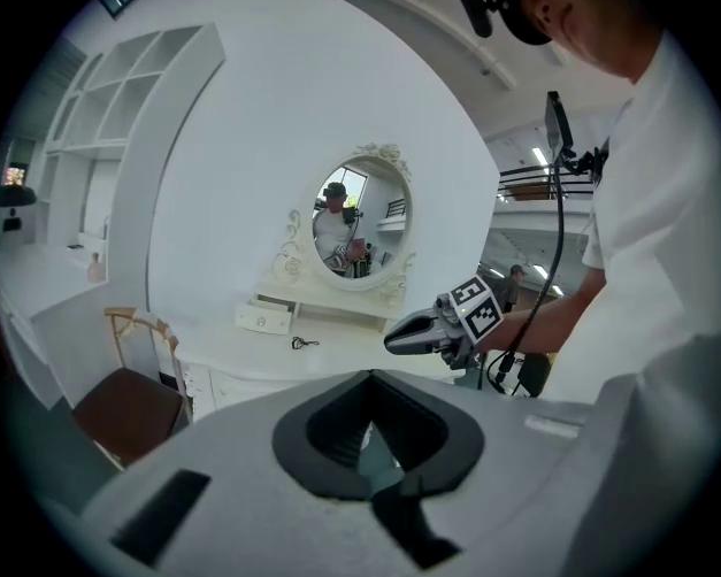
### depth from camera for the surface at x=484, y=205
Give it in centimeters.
109.4 cm

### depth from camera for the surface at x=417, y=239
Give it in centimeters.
95.0 cm

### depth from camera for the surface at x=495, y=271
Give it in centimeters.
381.5 cm

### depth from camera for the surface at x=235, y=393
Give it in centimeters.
35.4 cm

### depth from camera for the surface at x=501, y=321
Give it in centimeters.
23.1 cm

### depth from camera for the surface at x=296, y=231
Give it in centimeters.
70.5 cm

